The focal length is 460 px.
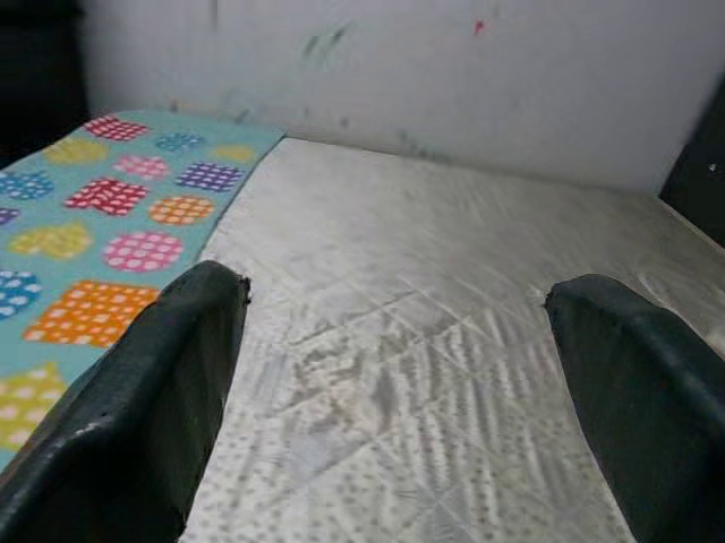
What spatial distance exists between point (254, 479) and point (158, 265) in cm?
43.2

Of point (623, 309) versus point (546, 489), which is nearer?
point (623, 309)

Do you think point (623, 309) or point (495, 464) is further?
point (495, 464)

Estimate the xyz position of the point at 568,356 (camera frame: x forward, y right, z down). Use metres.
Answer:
(0.098, 0.043, 0.019)

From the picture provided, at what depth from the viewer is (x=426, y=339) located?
71.4cm

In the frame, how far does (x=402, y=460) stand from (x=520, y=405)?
199mm

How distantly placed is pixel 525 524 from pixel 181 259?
0.643 m

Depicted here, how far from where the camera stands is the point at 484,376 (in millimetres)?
665

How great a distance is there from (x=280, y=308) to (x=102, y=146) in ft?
2.334

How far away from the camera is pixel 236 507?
0.459m

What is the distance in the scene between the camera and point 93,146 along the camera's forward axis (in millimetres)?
1092

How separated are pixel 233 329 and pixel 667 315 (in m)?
0.078

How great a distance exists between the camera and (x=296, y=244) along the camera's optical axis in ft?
2.932

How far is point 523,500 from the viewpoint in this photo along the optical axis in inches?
20.05

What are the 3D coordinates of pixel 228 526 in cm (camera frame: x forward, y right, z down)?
(44.4, -13.0, 25.1)

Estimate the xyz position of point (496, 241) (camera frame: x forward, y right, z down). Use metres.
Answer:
(1.032, 0.297, -0.055)

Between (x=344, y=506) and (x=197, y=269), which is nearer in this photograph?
(x=197, y=269)

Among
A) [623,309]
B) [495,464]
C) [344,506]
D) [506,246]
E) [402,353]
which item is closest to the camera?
[623,309]

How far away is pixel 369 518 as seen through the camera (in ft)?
1.535

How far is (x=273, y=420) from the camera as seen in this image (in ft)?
1.806

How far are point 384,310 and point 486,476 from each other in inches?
12.10

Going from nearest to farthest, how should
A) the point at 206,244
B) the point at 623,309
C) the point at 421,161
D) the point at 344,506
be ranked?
the point at 623,309, the point at 344,506, the point at 206,244, the point at 421,161

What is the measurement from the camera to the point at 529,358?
71.6 cm
